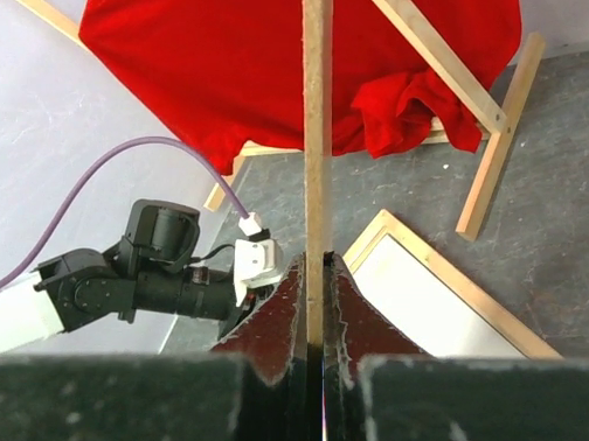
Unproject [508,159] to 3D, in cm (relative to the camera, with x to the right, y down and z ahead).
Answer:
(24.2, -6.9, 55.4)

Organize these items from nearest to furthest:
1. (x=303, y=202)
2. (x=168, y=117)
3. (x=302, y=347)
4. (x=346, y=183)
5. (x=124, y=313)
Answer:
(x=302, y=347) → (x=124, y=313) → (x=168, y=117) → (x=346, y=183) → (x=303, y=202)

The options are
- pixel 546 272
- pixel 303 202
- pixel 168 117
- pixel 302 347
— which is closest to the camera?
pixel 302 347

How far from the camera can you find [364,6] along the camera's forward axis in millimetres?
517

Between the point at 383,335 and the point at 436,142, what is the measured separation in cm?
59.9

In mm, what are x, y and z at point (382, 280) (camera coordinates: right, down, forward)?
(107, 72, 604)

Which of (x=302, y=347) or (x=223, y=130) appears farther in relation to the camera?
(x=223, y=130)

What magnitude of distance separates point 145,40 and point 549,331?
0.493m

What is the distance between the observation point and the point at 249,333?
8.8 cm

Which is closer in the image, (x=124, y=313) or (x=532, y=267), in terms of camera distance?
(x=532, y=267)

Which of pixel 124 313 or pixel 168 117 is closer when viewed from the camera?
pixel 124 313

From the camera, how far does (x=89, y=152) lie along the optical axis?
2.906 ft

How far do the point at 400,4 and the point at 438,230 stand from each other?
0.257 metres

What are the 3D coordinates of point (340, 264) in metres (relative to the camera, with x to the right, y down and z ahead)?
(0.012, 0.012, 0.134)

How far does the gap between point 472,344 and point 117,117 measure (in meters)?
0.715

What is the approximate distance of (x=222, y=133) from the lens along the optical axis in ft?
2.026

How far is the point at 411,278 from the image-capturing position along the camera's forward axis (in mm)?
575

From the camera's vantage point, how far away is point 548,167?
1.682 ft

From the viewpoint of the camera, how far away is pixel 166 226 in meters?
0.532

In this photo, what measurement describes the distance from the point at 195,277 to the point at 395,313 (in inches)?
8.96

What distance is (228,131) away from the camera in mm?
617

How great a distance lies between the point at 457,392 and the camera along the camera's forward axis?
32 mm

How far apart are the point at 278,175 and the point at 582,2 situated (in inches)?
20.81
